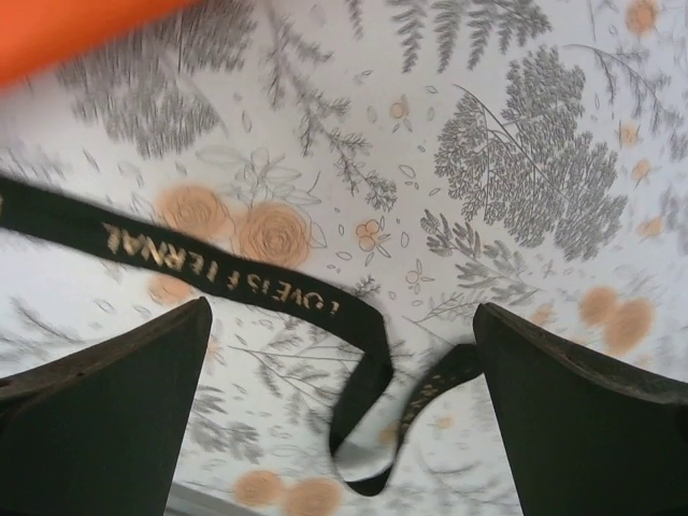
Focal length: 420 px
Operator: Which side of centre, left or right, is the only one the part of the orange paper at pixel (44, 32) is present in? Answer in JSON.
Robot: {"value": "left"}
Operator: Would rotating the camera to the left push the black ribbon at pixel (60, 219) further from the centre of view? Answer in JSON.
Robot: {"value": "no"}
